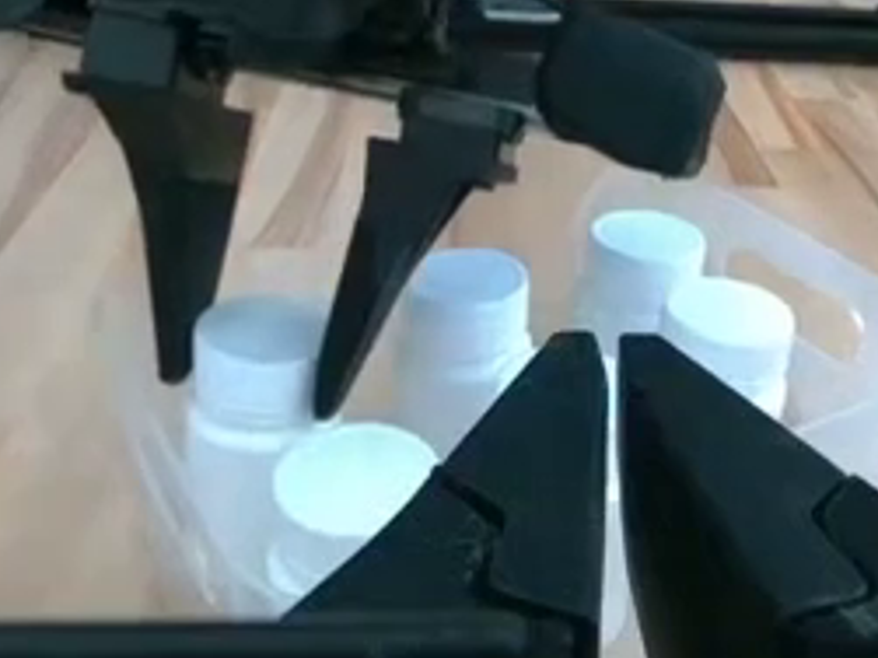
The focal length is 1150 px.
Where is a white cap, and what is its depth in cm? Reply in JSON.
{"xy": [257, 344], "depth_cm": 28.3}
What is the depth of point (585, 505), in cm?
7.1
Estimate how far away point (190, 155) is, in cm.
27.5
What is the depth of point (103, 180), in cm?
53.8
